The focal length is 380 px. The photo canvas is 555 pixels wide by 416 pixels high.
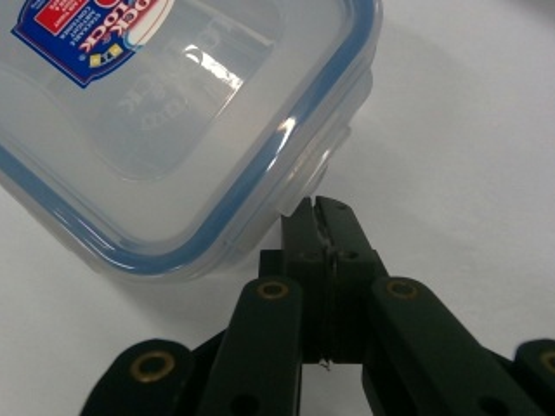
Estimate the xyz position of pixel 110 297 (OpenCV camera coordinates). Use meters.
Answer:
(-0.060, 0.032, 0.135)

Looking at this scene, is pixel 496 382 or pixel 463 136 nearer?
pixel 496 382

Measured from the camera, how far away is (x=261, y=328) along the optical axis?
0.203 ft

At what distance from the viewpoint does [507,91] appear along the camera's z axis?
5.20 inches

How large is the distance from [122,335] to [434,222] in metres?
0.114

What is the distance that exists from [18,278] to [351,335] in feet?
0.423

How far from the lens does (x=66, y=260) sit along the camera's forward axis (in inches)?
5.51

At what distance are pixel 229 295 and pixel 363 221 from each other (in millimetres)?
51

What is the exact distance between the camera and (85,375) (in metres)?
0.129

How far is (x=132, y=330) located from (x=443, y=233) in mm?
111

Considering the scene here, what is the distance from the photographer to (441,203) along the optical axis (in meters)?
0.127

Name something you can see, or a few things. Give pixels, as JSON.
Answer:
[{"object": "box", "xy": [150, 122]}]

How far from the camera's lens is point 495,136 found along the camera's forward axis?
12.9 centimetres

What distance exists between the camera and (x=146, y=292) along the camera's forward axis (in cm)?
13.3

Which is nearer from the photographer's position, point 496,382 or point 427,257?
point 496,382

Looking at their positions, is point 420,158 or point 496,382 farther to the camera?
point 420,158

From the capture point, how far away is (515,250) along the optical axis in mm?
120

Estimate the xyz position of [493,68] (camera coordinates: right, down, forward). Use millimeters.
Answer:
(78, -51, 135)
